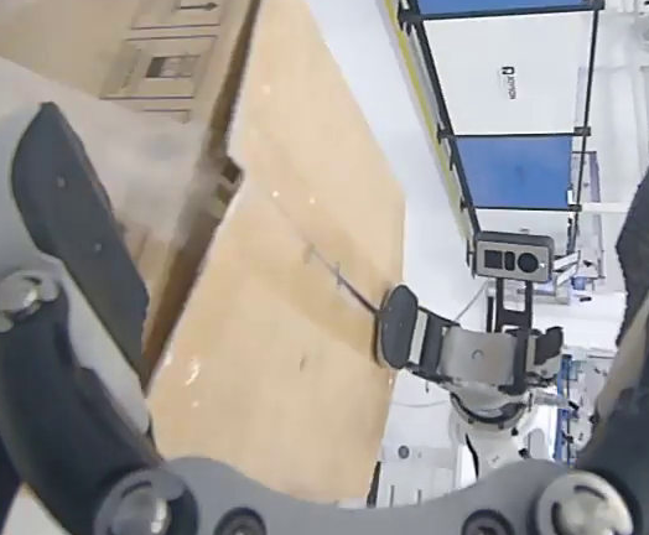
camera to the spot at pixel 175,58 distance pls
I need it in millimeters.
Around 237 mm.
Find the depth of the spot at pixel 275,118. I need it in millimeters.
I'd say 265 mm.
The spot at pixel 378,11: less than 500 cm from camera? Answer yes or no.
yes
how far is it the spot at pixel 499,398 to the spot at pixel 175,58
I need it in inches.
Looks like 14.6 in.
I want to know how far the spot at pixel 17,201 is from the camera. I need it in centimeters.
The depth is 9.1 cm.
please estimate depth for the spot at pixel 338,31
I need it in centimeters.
About 247.6 cm from the camera.
